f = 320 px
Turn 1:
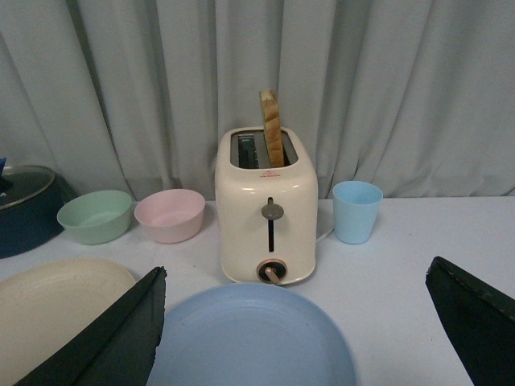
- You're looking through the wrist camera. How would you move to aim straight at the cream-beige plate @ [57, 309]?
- left by 271 mm, then down by 267 mm
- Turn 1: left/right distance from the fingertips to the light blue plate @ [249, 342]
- left by 19 mm
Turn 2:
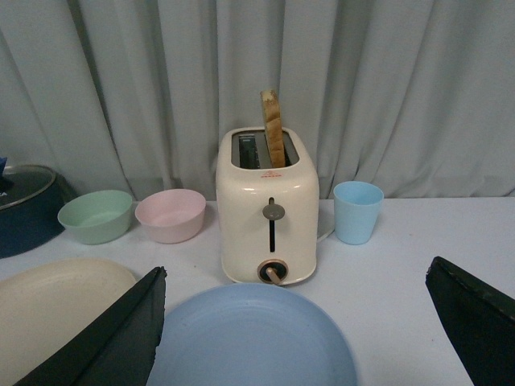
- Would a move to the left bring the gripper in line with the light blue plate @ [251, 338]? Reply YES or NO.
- YES
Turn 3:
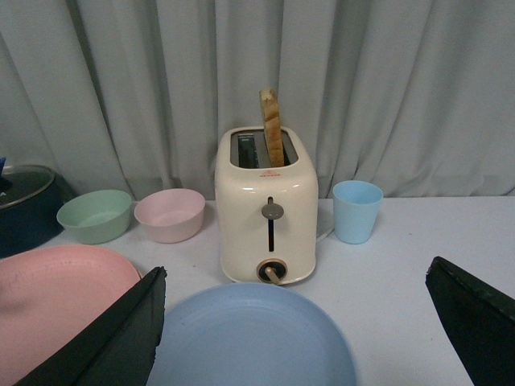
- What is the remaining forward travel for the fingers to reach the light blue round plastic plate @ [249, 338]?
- 164 mm
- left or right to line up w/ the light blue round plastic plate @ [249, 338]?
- left
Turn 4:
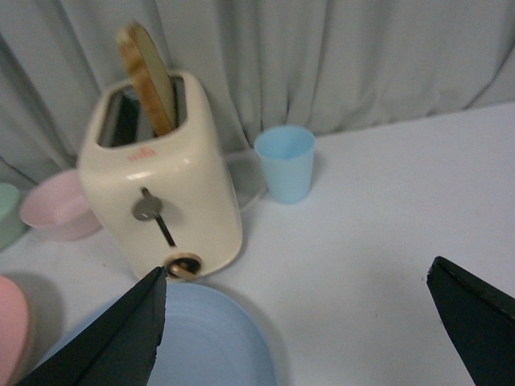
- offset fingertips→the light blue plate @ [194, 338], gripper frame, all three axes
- left by 71 mm, then down by 211 mm, then forward by 127 mm
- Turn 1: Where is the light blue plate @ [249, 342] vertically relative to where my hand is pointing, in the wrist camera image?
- down by 260 mm
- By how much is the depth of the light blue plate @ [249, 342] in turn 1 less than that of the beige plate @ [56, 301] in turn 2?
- 60 mm
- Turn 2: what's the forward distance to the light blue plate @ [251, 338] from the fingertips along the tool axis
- 163 mm
